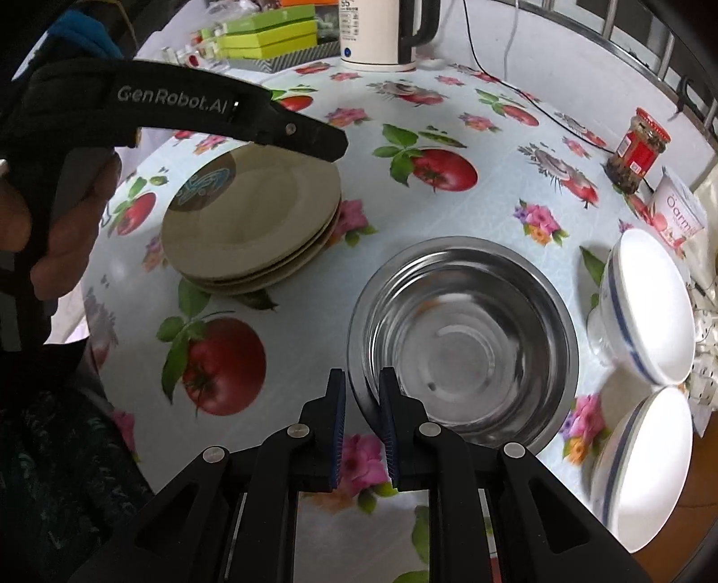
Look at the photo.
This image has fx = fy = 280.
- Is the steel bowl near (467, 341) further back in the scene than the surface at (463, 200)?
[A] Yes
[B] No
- [B]
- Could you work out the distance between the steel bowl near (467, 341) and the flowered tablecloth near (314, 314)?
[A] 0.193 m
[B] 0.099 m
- [B]
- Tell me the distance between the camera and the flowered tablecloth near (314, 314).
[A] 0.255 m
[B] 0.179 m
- [B]
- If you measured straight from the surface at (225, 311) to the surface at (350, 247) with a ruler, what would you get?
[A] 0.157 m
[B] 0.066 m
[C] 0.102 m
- [C]
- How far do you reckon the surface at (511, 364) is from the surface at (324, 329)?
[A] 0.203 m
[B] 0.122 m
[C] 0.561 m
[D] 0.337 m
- [B]
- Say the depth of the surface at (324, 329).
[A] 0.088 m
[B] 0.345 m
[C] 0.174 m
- [C]
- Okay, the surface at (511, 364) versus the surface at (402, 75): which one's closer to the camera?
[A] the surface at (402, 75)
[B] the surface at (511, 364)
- [B]
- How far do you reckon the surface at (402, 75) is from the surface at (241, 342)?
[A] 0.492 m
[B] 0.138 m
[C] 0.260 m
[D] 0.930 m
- [A]
